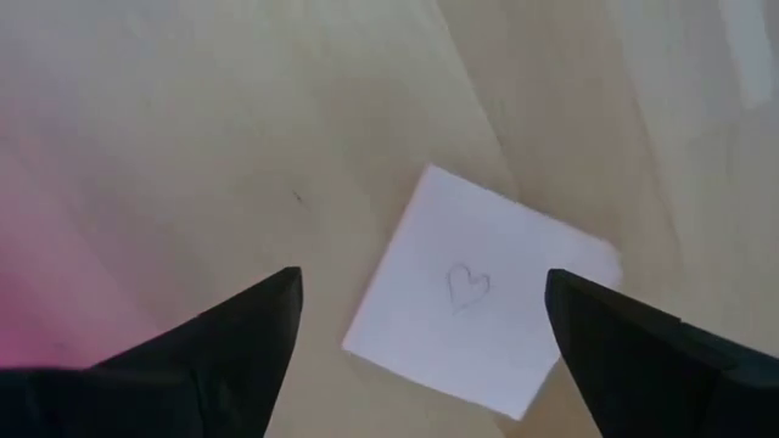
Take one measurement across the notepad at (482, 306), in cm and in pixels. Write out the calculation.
True span ≈ 7.7 cm
Endpoints: (444, 392), (527, 208)
Span in pixels = sqrt((527 - 444)^2 + (392 - 208)^2) = 202 px
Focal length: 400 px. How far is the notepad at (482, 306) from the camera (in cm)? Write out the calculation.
Distance = focal length * true span / span in pixels = 400 * 7.7 / 202 = 15.2 cm
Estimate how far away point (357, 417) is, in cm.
16.5
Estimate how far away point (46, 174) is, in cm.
12.9
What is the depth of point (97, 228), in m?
0.135
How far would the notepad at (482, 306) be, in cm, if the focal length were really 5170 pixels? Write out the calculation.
Distance = focal length * true span / span in pixels = 5170 * 7.7 / 202 = 197.1 cm
